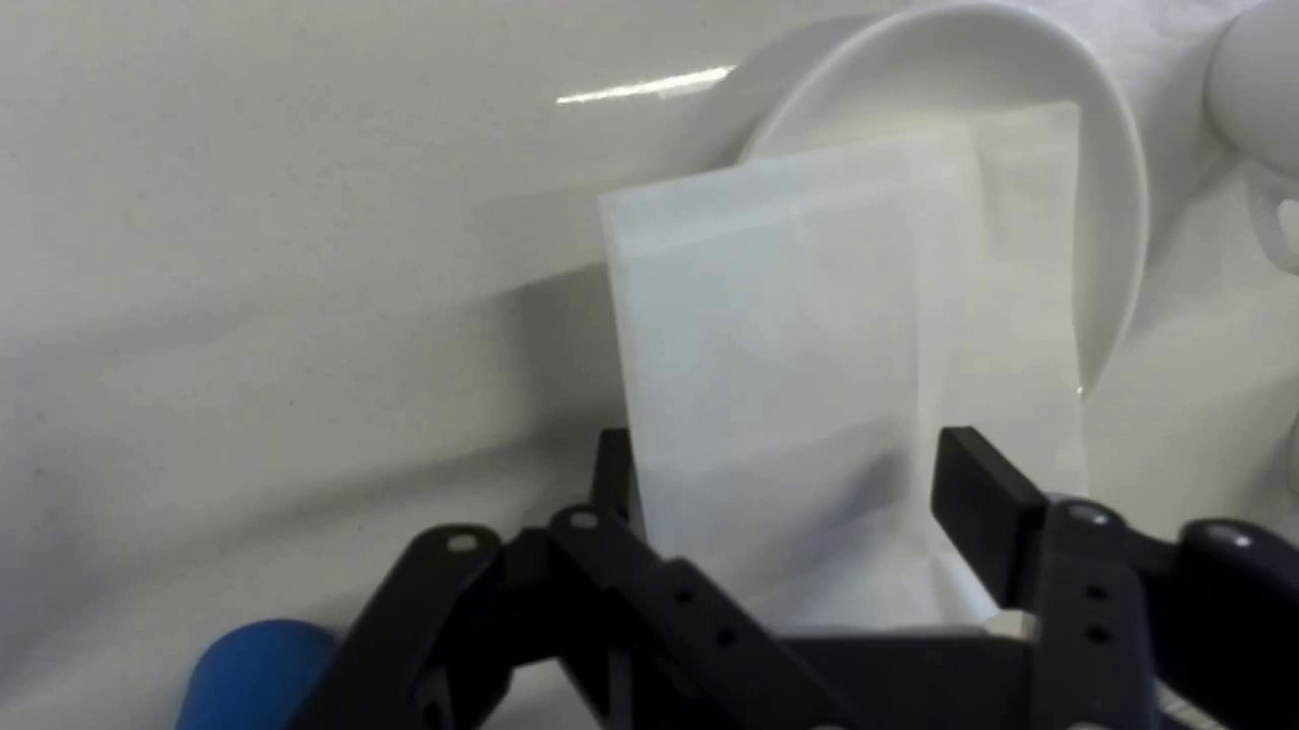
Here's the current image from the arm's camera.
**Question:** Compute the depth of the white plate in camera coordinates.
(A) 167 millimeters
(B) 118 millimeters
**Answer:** (A)

